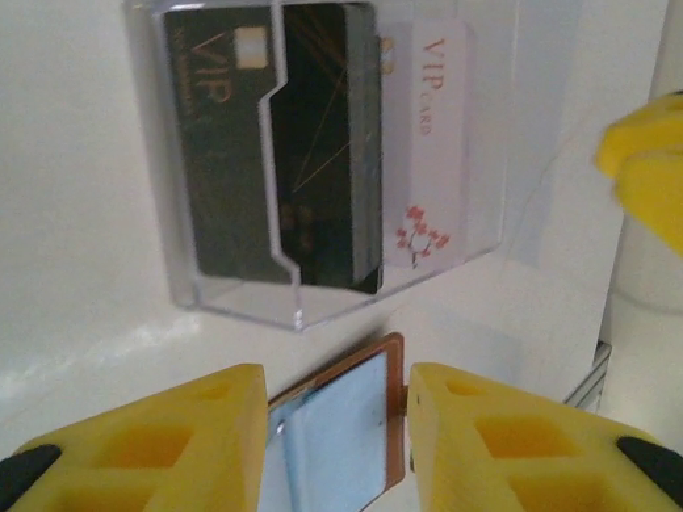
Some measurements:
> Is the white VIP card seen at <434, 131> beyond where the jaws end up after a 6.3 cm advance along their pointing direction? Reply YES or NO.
YES
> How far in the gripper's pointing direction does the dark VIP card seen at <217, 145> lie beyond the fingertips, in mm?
~77 mm
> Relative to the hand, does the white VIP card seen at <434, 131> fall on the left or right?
Right
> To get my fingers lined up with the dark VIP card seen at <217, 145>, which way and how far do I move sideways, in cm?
Left: 3.6 cm
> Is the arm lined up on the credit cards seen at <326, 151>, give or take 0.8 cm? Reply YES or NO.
NO
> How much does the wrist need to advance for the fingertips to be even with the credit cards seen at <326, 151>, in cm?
~7.1 cm
